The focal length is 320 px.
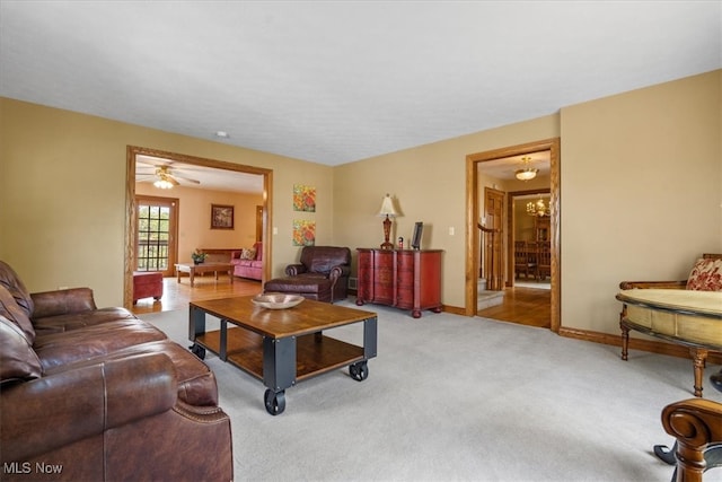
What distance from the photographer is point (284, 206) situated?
5750mm

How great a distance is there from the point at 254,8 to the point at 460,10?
1.33 m

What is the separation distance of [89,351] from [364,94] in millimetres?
2973

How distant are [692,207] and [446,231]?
8.22ft

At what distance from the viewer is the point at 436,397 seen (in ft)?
6.70

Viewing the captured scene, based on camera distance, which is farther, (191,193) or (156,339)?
(191,193)

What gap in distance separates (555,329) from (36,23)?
524 centimetres

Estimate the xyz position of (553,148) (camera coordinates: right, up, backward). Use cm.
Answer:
(221, 106, -372)

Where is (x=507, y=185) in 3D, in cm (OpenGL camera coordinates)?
(337, 127, -747)

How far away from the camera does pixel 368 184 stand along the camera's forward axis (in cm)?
583

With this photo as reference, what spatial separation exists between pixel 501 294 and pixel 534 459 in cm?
465

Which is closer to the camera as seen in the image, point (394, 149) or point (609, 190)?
point (609, 190)

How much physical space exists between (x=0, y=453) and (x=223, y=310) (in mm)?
1642

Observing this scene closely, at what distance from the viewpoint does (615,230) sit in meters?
3.26

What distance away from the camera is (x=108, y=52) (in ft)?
8.41

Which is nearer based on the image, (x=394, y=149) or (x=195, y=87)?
(x=195, y=87)

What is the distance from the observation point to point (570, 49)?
2500 mm

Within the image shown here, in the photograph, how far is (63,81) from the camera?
3.07 meters

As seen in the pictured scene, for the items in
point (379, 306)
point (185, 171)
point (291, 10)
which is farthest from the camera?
point (185, 171)

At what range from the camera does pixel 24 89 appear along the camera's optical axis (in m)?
3.25

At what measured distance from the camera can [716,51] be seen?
252cm

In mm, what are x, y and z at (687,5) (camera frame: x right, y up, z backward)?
(2057, 1485, -2041)

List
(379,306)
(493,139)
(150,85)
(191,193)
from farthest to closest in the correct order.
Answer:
1. (191,193)
2. (379,306)
3. (493,139)
4. (150,85)
